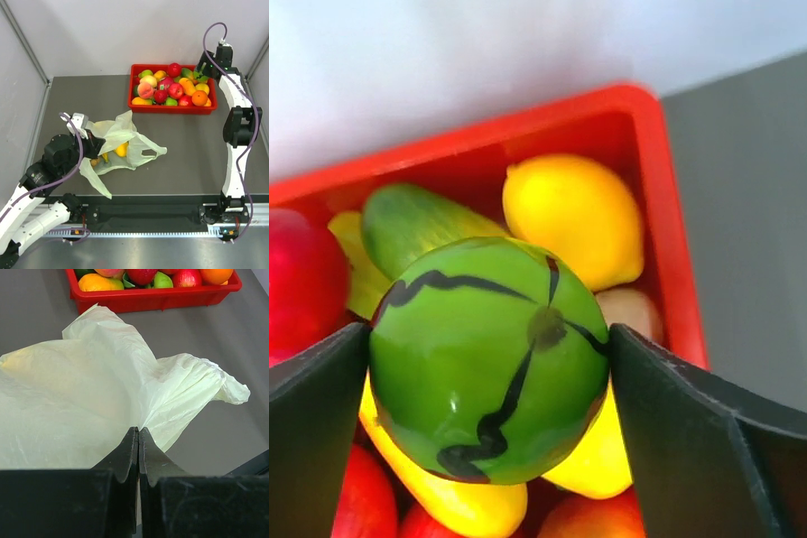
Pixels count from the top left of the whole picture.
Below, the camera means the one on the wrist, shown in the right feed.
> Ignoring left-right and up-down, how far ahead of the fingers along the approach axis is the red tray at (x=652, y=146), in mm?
91 millimeters
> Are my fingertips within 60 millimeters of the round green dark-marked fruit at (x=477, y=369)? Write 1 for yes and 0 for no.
1
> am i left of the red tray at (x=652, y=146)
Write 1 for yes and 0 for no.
1
